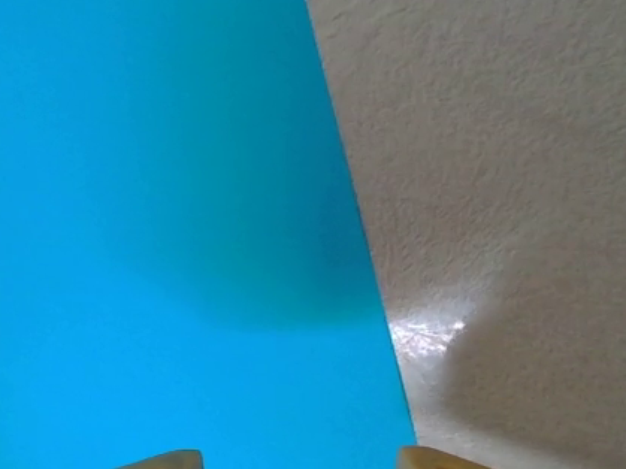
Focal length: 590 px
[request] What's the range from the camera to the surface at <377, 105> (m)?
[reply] 0.082 m
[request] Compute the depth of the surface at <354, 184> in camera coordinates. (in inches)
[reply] 3.5 in
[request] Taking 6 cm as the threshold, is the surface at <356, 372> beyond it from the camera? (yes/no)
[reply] yes
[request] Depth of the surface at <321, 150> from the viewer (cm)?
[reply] 8.8 cm
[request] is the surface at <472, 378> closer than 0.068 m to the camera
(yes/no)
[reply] no
